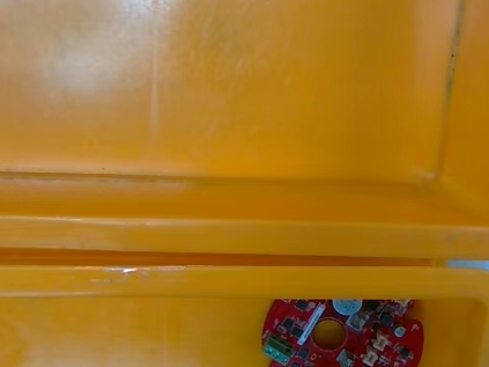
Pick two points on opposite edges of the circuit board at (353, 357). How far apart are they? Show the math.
Physical size ≈ 8.6 cm
Endpoints: (269, 357), (420, 357)
Apparent size = 420 - 269 = 151 px
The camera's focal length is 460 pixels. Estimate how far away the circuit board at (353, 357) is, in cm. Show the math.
Depth = focal length · physical size / apparent size = 460 · 8.6 / 151 = 26.2 cm
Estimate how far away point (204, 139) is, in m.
0.240
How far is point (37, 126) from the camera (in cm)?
23.8
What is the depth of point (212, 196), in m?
0.223
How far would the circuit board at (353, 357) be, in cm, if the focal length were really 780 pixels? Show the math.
Depth = focal length · physical size / apparent size = 780 · 8.6 / 151 = 44.4 cm
